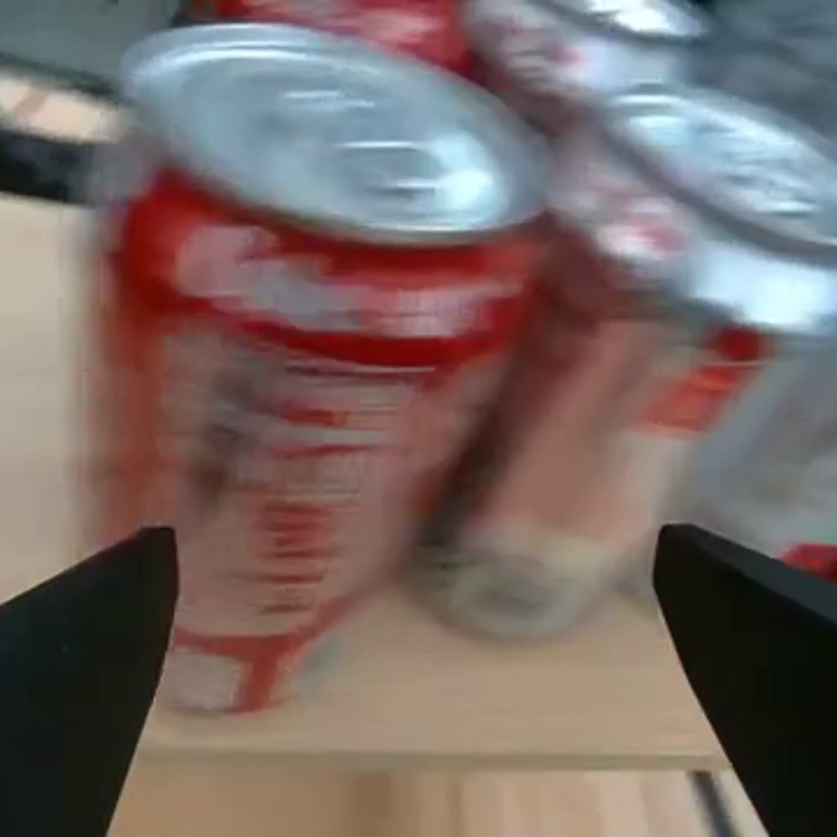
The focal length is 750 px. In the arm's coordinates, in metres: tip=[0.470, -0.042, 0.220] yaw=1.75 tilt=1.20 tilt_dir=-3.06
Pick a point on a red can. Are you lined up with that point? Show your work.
Red can: pixel (291, 349)
Where the gripper would land, going straight down: (299, 786)
Error right in the image ≈ -0.025 m
Error up in the image ≈ 0.015 m
Image right, in the arm's axes = (cos(yaw), sin(yaw)) = (cos(1.75), sin(1.75)) = (-0.178, 0.984)
Image up, in the arm's axes = (-sin(yaw), cos(yaw)) = (-0.984, -0.178)
Move = error right × image right + error up × image up = -0.025 × (-0.178, 0.984) + 0.015 × (-0.984, -0.178) = (-0.010, -0.027) m
Target = tip + move = (0.470, -0.042) + (-0.010, -0.027) = (0.460, -0.069) m
Distance to move = √((-0.010)² + (-0.027)²) = 0.029 m
Lined up (within 0.02 m)? 0.029 ≥ 0.02, so no
